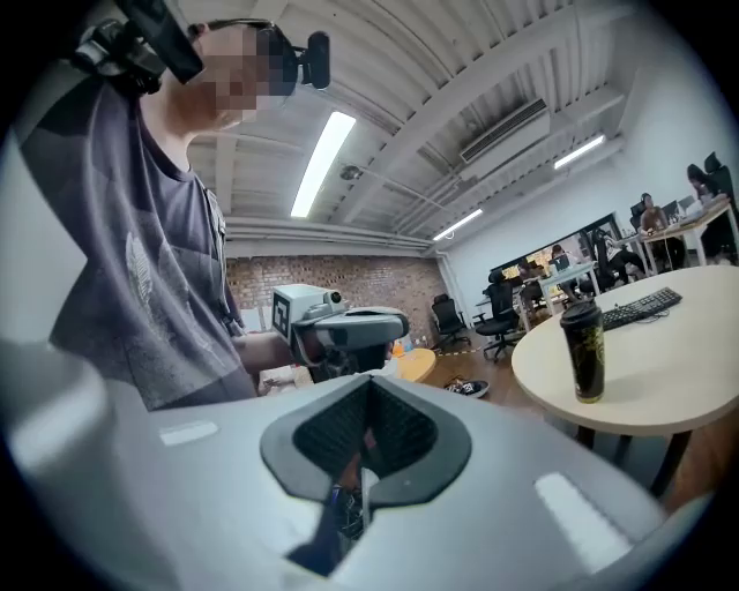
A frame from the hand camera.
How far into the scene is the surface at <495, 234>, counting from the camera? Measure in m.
It's roughly 3.791 m from the lens.

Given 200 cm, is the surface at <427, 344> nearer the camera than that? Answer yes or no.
no

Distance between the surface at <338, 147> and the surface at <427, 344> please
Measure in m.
roughly 3.872 m

